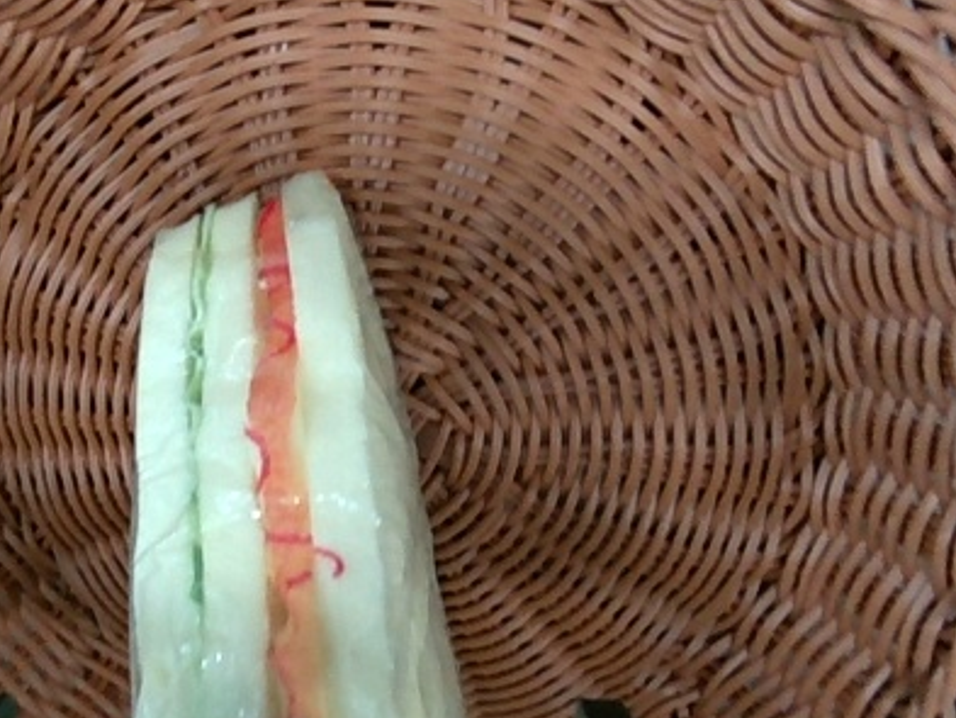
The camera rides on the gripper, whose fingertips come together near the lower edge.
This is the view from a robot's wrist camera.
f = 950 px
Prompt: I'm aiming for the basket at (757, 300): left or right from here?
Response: Hmm, right.

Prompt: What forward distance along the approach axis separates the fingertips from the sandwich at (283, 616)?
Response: 0.009m in the pointing direction.

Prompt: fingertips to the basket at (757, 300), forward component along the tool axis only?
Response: 0.067m ahead.

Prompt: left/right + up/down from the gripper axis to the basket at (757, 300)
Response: Go 0.102m to the right and 0.067m up.

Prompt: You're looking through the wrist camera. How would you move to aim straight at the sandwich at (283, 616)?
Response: That's 0.004m to the left and 0.014m up.

